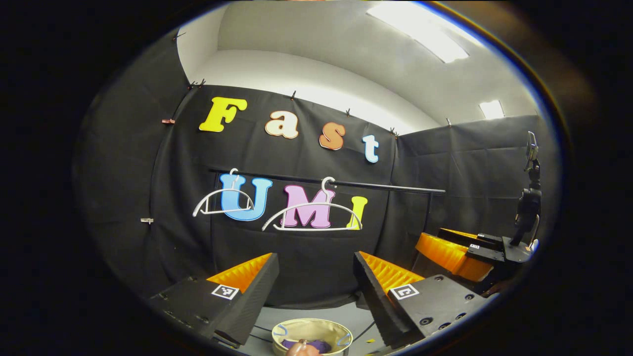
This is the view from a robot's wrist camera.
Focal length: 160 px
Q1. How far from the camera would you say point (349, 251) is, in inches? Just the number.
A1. 34.8

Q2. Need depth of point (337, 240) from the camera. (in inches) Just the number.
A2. 34.3

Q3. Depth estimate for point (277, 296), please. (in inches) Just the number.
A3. 31.0

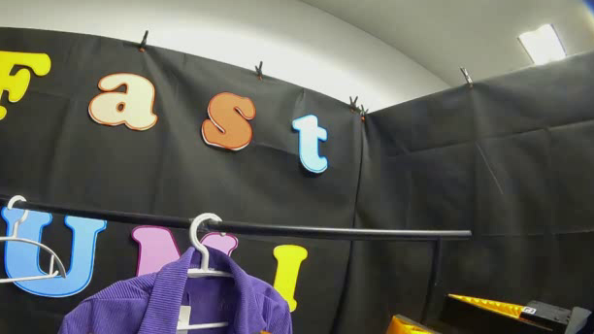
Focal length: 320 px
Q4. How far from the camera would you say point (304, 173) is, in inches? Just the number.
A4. 52.1

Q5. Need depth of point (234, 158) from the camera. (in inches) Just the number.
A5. 45.6

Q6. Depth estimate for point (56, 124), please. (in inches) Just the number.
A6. 31.6

